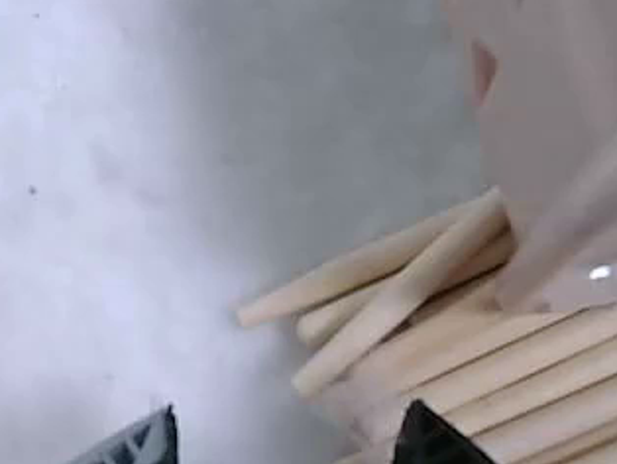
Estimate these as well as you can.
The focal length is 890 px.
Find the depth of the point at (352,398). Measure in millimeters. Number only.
163

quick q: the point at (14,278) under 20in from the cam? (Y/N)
Y.

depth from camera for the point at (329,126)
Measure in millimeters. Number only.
178

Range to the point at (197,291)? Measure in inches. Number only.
6.8

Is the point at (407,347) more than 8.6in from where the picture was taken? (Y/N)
N.

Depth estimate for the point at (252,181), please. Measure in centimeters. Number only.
17.7

